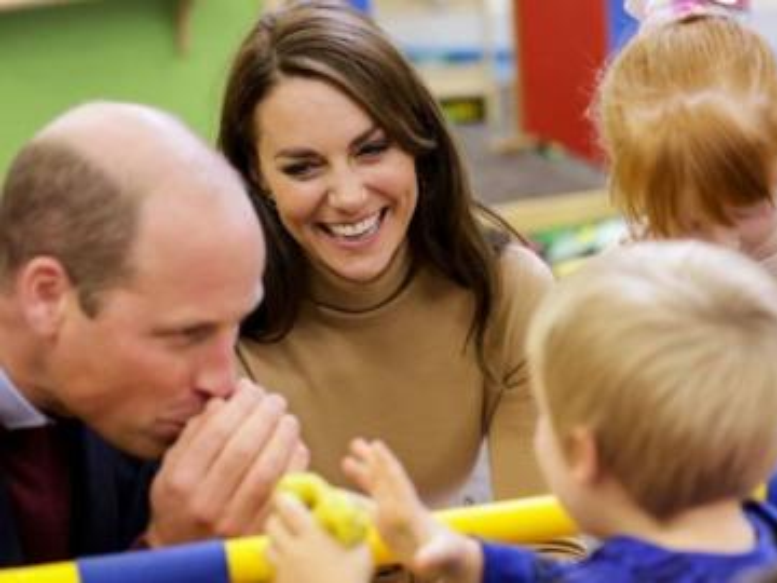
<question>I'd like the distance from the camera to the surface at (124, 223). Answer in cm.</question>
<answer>Somewhere near 211.7 cm.</answer>
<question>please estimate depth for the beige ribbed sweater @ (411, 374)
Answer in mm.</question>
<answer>I'd estimate 2689 mm.</answer>
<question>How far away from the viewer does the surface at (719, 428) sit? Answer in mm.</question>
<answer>The surface at (719, 428) sits about 1839 mm away.</answer>
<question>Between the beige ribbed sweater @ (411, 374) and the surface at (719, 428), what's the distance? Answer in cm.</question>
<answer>Roughly 89.3 cm.</answer>
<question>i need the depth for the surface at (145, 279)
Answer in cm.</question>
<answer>I'd estimate 211.5 cm.</answer>
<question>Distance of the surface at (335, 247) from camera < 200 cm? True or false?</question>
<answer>false</answer>
